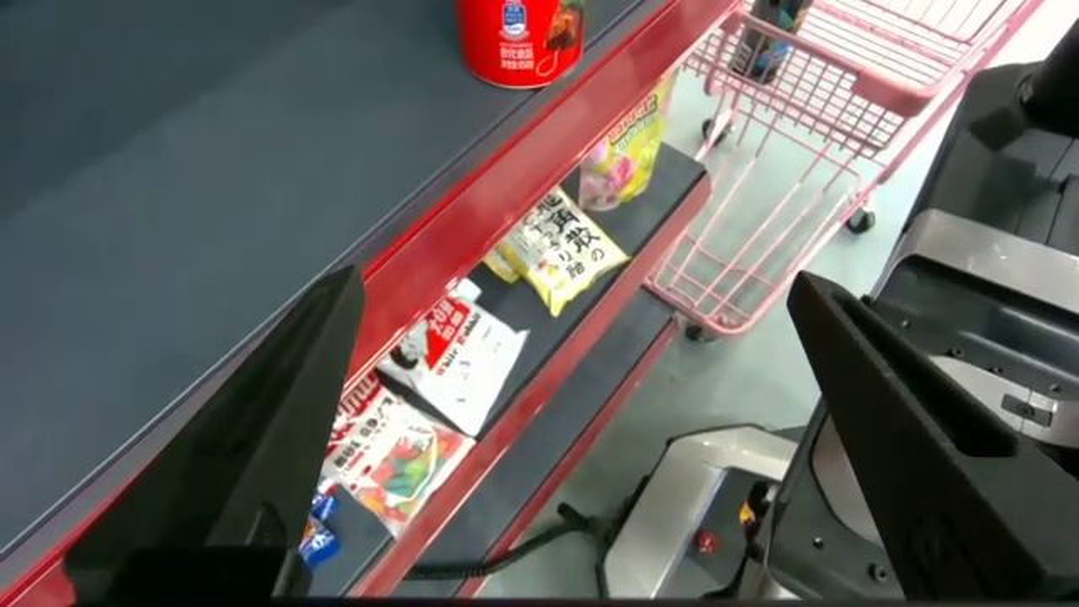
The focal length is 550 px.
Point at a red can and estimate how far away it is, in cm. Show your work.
Pixel: (523, 34)
Endpoints: (462, 44), (582, 44)
Size in pixels = 582 - 462 = 120 px
Physical size ~ 5.9 cm
Distance from the camera = focal length * physical size / size in pixels = 550 * 5.9 / 120 = 27.0 cm
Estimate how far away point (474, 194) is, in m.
0.26
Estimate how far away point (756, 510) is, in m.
0.89
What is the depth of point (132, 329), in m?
0.22
